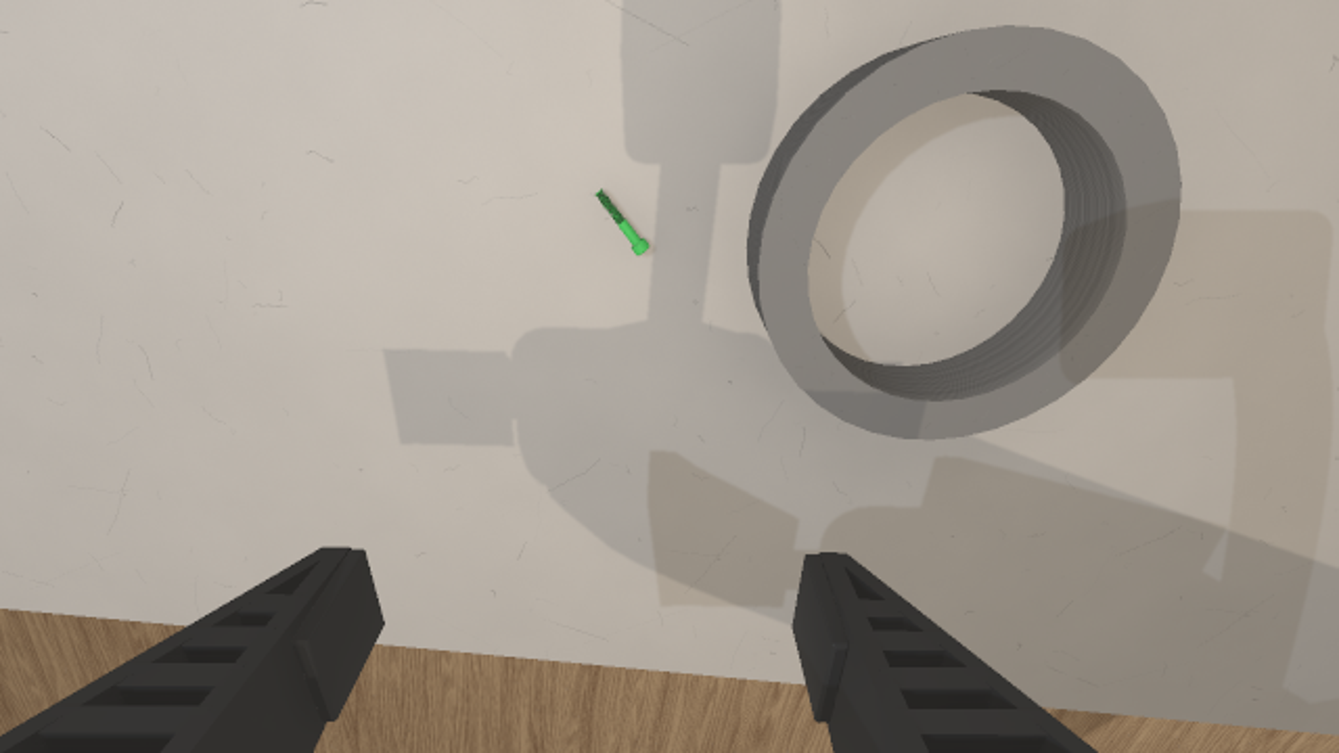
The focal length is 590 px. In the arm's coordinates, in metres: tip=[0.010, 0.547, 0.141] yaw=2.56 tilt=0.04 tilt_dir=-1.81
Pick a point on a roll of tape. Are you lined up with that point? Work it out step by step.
Roll of tape: pixel (1088, 262)
Where the gripper would land: (624, 373)
Gap right in the picture ≈ 0.122 m
Gap up in the picture ≈ 0.042 m
Picture right, in the arm's axes = (cos(yaw), sin(yaw)) = (cos(2.56), sin(2.56)) = (-0.836, 0.549)
Picture up, in the arm's axes = (-sin(yaw), cos(yaw)) = (-0.549, -0.836)
Move = gap right × picture right + gap up × picture up = 0.122 × (-0.836, 0.549) + 0.042 × (-0.549, -0.836) = (-0.125, 0.032) m
New position = tip + move = (0.010, 0.547) + (-0.125, 0.032) = (-0.115, 0.579) m
Distance to move = √((-0.125)² + 0.032²) = 0.129 m
Lined up (within 0.02 m)? 0.129 ≥ 0.02, so no
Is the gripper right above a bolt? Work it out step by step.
Bolt: pixel (624, 224)
Where the gripper would land: (624, 373)
Gap right in the picture ≈ 0.001 m
Gap up in the picture ≈ 0.046 m
Picture right, in the arm's axes = (cos(yaw), sin(yaw)) = (cos(2.56), sin(2.56)) = (-0.836, 0.549)
Picture up, in the arm's axes = (-sin(yaw), cos(yaw)) = (-0.549, -0.836)
Move = gap right × picture right + gap up × picture up = 0.001 × (-0.836, 0.549) + 0.046 × (-0.549, -0.836) = (-0.026, -0.038) m
New position = tip + move = (0.010, 0.547) + (-0.026, -0.038) = (-0.016, 0.509) m
Distance to move = √((-0.026)² + (-0.038)²) = 0.046 m
Lined up (within 0.02 m)? 0.046 ≥ 0.02, so no
